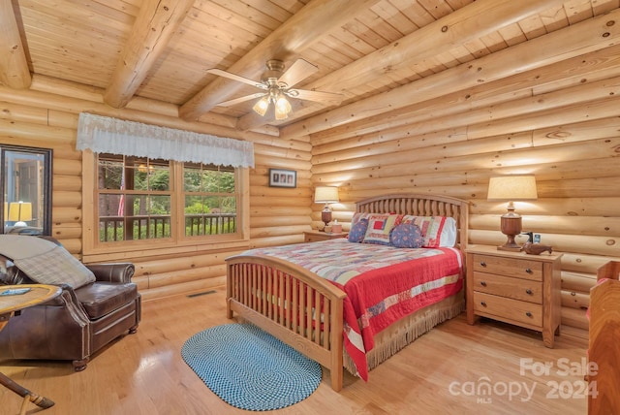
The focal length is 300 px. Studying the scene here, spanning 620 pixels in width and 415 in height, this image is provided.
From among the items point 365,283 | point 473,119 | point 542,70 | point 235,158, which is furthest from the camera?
point 235,158

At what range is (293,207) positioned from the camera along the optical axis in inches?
215

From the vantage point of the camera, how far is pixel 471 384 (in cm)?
209

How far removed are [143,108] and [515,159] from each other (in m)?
4.44

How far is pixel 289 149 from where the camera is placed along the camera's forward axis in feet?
17.7

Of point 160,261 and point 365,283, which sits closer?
point 365,283

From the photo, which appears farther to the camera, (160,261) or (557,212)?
(160,261)

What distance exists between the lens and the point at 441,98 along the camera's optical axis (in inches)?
143

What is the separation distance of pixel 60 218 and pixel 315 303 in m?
3.03

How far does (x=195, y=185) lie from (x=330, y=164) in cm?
233

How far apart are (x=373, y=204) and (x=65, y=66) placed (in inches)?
159

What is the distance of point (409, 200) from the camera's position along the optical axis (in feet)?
13.8

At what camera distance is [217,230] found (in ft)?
15.4

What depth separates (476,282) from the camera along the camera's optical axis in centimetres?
302

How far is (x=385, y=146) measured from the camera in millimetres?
4520

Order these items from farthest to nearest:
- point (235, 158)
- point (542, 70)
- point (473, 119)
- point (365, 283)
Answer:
point (235, 158)
point (473, 119)
point (542, 70)
point (365, 283)

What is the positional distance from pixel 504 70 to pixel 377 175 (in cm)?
224

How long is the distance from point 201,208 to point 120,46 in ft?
7.82

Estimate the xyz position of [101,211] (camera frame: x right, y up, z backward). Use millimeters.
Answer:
(-2561, -53, -3680)

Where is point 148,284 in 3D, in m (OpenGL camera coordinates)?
(-2.07, -0.99, -3.85)

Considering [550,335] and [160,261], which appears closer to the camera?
[550,335]

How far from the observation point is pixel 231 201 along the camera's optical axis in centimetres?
480

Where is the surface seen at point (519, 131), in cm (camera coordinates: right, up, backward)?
(224, 81, -320)
